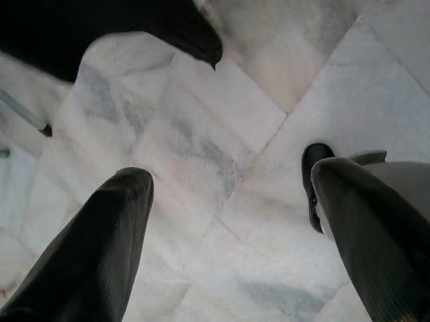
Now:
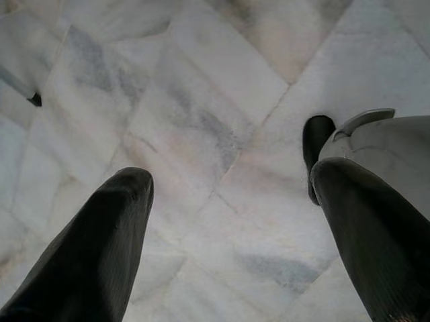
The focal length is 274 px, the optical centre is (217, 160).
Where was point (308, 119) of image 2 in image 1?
[307, 147]
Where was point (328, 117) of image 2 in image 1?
[326, 145]
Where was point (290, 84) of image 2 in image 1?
[287, 113]
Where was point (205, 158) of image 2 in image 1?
[207, 186]
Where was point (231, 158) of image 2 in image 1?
[232, 185]
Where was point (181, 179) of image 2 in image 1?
[184, 206]
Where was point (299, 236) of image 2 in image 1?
[302, 263]
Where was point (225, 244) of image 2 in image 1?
[228, 271]
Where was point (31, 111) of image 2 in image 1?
[42, 141]
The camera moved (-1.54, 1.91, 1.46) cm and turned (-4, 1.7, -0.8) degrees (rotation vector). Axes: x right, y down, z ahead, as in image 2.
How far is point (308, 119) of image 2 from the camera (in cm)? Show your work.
Same point in image 1: (307, 147)
Lens distortion: small
With the camera's turn undone = (307, 147) rotated by (4, -1.7, 0.8) degrees = (299, 129)
Parallax in y = 129 - 119 = 10 px
Pixels from centre = 129 - 160 = -31 px
Depth = (focal length × move down - pixels from centre × move ahead) / parallax = (274 × 1.91 - (-31) × 1.46) / 10 = (523.34 - (-45.26)) / 10 = 568.6 / 10 = 56.9 cm
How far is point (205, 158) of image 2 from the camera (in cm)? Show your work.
Same point in image 1: (207, 186)
Lens distortion: small
With the camera's turn undone = (207, 186) rotated by (4, -1.7, 0.8) degrees = (199, 167)
Parallax in y = 167 - 158 = 9 px, too small to triangulate
Depth ≈ 63.8 cm
